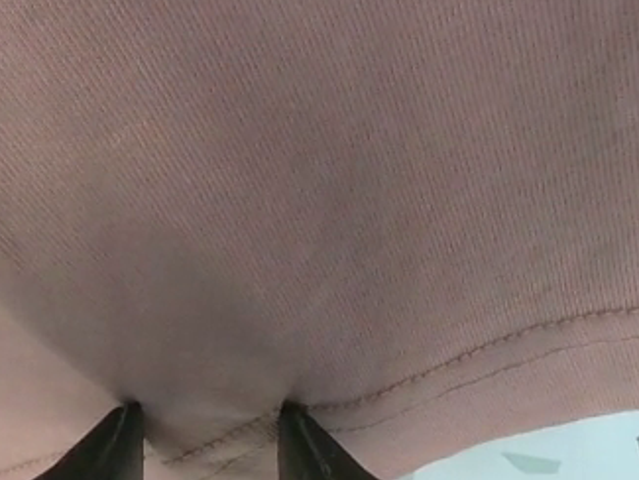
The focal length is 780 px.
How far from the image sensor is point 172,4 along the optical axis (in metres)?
0.09

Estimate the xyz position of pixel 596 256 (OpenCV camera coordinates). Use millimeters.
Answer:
(42, 3, 124)

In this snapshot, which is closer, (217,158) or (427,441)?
(217,158)

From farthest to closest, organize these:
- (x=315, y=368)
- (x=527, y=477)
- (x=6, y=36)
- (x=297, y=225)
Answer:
1. (x=527, y=477)
2. (x=315, y=368)
3. (x=297, y=225)
4. (x=6, y=36)

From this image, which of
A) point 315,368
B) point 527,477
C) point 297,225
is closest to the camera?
point 297,225

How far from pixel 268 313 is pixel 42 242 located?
39 mm

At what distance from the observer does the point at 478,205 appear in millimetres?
117

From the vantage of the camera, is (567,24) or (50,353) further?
(50,353)

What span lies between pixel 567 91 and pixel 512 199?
0.02 m

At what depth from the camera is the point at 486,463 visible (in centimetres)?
17.2

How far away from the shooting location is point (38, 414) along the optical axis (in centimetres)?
14.5

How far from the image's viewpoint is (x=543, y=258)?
12.5 cm

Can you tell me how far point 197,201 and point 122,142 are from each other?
0.01 meters

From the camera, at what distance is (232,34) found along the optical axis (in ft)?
0.32

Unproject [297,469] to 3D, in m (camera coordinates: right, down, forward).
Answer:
(-0.003, 0.035, 0.117)

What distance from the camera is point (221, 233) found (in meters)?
0.12

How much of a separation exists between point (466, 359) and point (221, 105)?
0.07 metres

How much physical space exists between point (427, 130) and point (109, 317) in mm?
60

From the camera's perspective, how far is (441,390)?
0.474ft

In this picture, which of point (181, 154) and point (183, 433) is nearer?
point (181, 154)

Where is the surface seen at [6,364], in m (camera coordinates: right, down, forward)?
(-0.057, 0.023, 0.135)

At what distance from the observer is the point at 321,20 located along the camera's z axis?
9.6 cm
